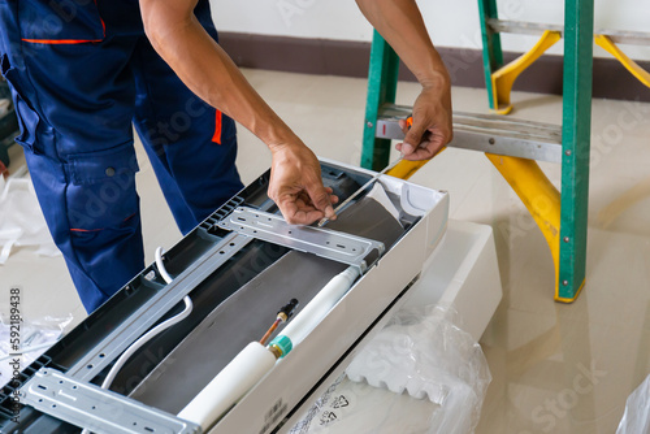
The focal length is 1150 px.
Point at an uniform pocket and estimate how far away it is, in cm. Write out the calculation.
Position in the image: (102, 190)
Edge pixels: (89, 235), (113, 148)
Apparent span = √((113 − 89)² + (235 − 148)²) = 90 px
Real span ≈ 15.0 cm
Distance = focal length × real span ÷ apparent span = 1150 × 15.0 ÷ 90 = 191.7 cm
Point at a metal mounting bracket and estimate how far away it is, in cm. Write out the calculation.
Position in the image: (304, 238)
Edge pixels: (225, 217), (378, 256)
Apparent span = √((378 − 225)² + (256 − 217)²) = 158 px
Real span ≈ 23.5 cm
Distance = focal length × real span ÷ apparent span = 1150 × 23.5 ÷ 158 = 171.0 cm
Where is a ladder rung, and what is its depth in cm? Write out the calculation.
Position in the image: (486, 134)
Edge pixels: (377, 118), (560, 144)
Apparent span = √((560 − 377)² + (144 − 118)²) = 185 px
Real span ≈ 35.1 cm
Distance = focal length × real span ÷ apparent span = 1150 × 35.1 ÷ 185 = 218.2 cm
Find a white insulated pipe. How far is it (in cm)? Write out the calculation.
Position in the image: (261, 357)
Edge pixels: (187, 420), (358, 270)
Apparent span = √((358 − 187)² + (420 − 270)²) = 227 px
Real span ≈ 28.3 cm
Distance = focal length × real span ÷ apparent span = 1150 × 28.3 ÷ 227 = 143.4 cm
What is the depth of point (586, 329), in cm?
217.5
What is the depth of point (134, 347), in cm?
153.6
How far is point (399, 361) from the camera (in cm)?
181.2
